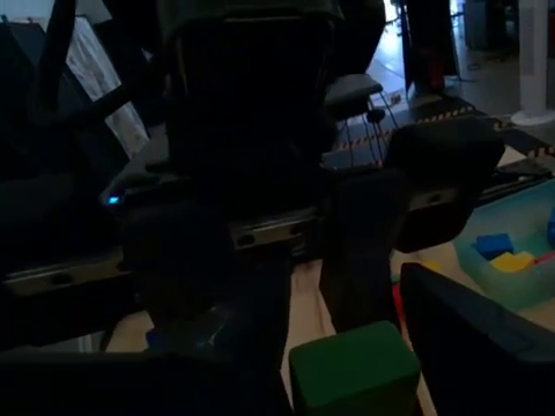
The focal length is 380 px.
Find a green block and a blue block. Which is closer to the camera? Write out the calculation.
Green block: pixel (354, 369), depth ≈ 7.3 cm
Blue block: pixel (493, 244), depth ≈ 47.3 cm
Comparison: 7.3 < 47.3
Closer: green block
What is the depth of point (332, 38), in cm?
11.0
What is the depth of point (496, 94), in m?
3.197
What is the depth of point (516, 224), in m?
0.508
